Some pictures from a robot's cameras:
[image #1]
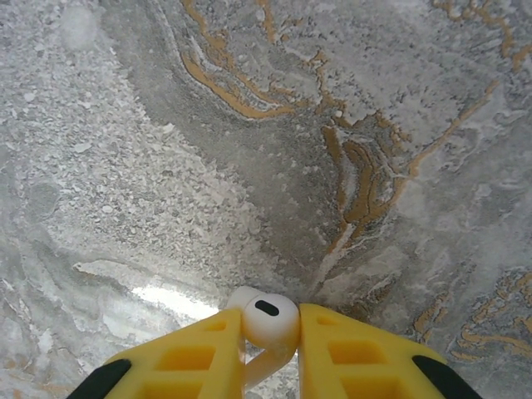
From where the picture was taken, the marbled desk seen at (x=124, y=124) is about 0.095m away.
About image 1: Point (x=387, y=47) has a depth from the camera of 0.080m.
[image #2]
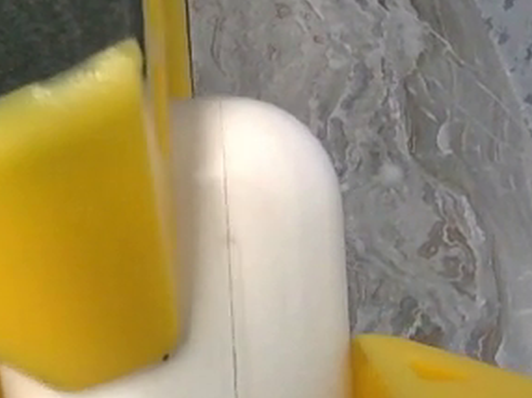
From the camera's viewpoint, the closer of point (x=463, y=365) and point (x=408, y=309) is point (x=463, y=365).
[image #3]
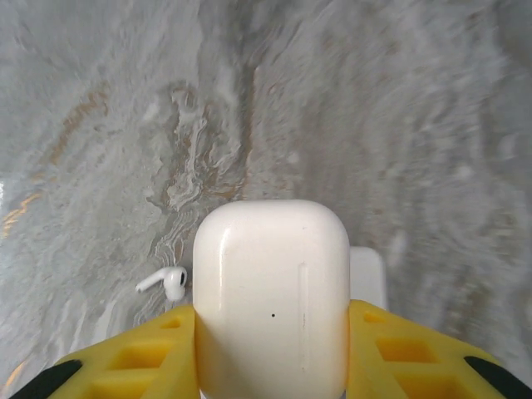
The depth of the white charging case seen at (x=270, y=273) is 0.084m.
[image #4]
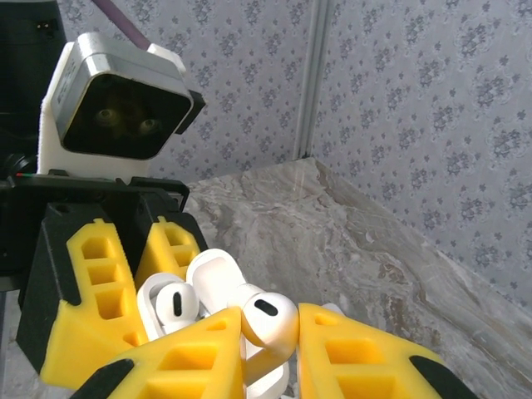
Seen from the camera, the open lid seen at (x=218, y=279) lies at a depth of 0.125m.
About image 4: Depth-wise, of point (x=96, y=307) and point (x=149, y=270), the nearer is point (x=96, y=307).
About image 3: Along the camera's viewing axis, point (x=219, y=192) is 0.243m out.
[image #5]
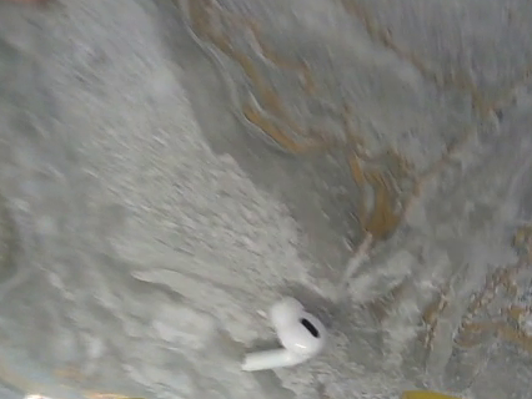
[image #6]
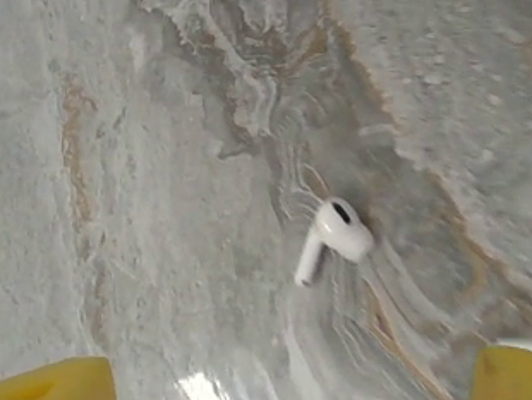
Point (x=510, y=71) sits 0.217m from the camera.
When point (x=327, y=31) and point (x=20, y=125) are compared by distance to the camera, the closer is point (x=327, y=31).
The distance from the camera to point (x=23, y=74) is 0.322m.
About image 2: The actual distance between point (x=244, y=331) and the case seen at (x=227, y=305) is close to 0.003m.
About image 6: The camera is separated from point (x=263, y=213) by 0.251m.
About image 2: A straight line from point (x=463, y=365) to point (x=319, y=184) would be 0.026m long.
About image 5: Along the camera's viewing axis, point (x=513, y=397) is 0.156m out.
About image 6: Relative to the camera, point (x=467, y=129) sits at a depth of 0.221m.
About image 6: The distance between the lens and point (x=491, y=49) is 0.221m.
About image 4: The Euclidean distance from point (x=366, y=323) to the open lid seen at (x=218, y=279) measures 0.425m.
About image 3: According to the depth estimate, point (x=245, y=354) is 0.082m from the camera.
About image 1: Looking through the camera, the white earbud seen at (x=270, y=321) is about 0.083m away.
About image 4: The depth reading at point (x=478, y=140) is 0.545m.
